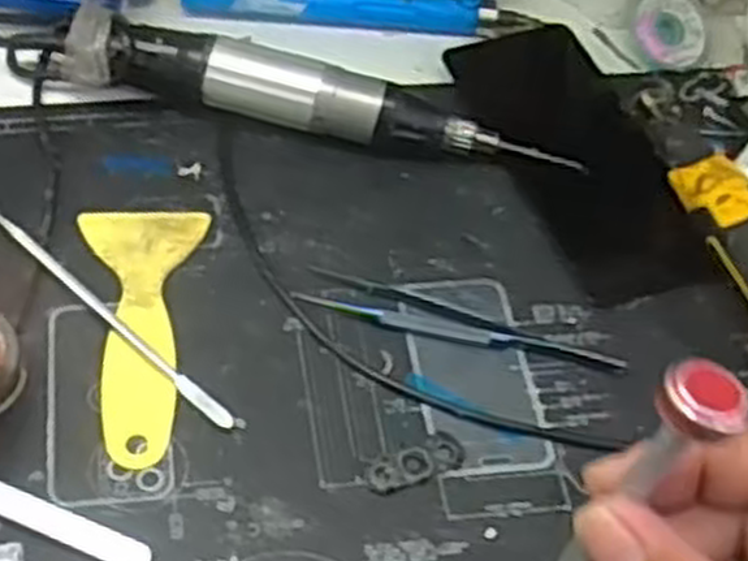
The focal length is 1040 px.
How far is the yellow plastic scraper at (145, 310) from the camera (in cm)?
42.2
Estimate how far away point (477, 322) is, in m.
0.419
